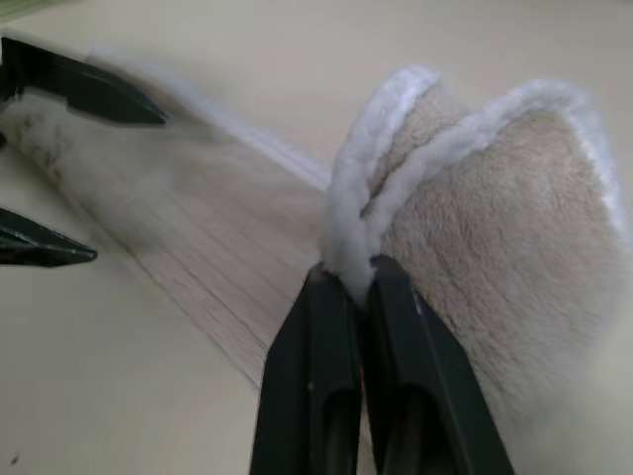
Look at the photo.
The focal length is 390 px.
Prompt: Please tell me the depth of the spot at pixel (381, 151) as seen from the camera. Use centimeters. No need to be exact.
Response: approx. 9cm

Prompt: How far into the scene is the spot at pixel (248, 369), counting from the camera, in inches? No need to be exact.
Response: approx. 6in

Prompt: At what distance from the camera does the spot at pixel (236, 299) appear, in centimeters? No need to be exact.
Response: approx. 17cm

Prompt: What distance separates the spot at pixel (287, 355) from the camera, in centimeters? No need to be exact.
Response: approx. 7cm

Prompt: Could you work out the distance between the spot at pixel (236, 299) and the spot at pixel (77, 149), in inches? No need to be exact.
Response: approx. 6in

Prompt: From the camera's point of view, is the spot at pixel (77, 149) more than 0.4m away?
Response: no

